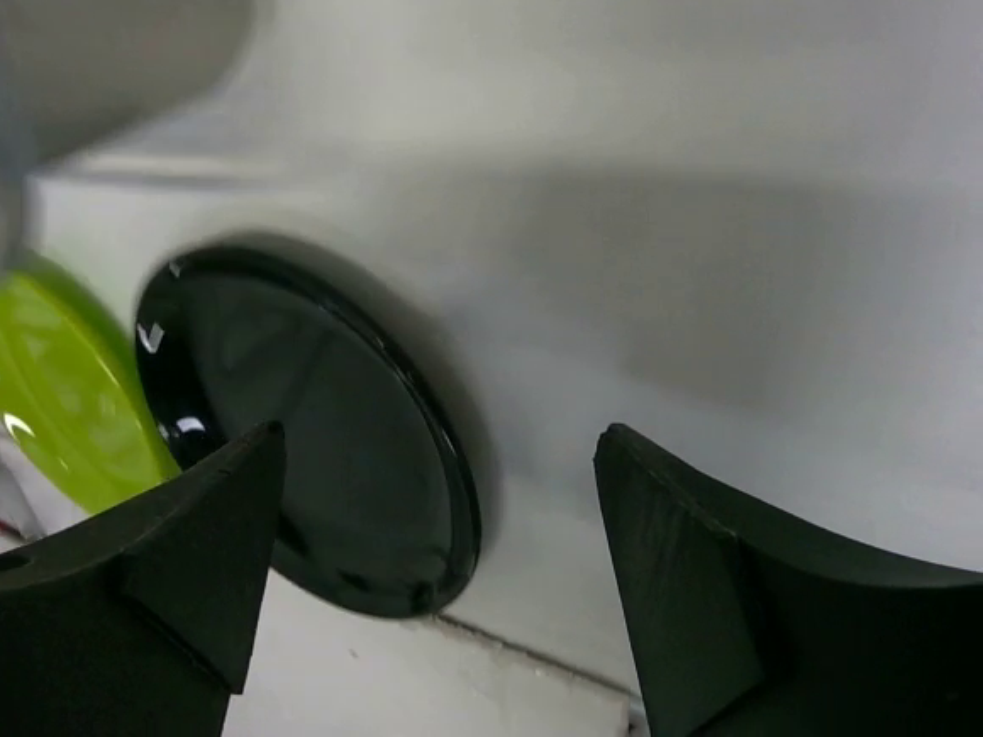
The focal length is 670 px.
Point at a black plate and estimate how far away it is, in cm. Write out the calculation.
Location: (246, 339)
Opposite edges: (164, 268), (460, 592)
Apparent size = sqrt((460 - 164)^2 + (592 - 268)^2) = 439 px
Actual size ≈ 14.6 cm
Distance from the camera = focal length * actual size / apparent size = 670 * 14.6 / 439 = 22.3 cm
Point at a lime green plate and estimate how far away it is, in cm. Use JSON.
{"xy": [46, 351], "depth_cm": 31.4}
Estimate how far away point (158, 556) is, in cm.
8.3
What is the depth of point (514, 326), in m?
0.170
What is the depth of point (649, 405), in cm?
16.0
